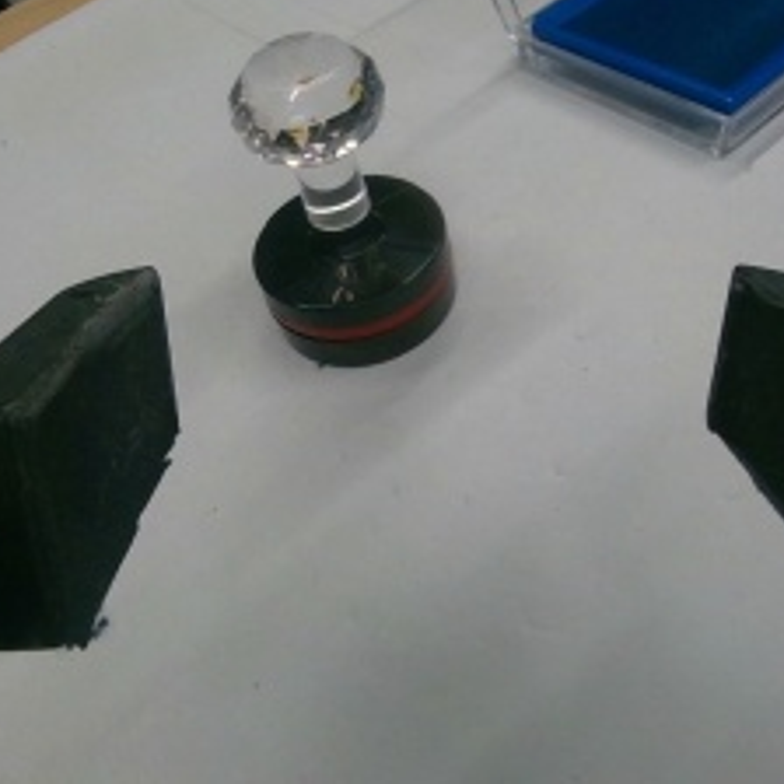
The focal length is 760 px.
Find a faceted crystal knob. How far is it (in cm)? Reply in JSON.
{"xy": [309, 89], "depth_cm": 16.2}
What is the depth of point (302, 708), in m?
0.154
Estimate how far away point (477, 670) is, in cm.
15.2
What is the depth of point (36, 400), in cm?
7.3
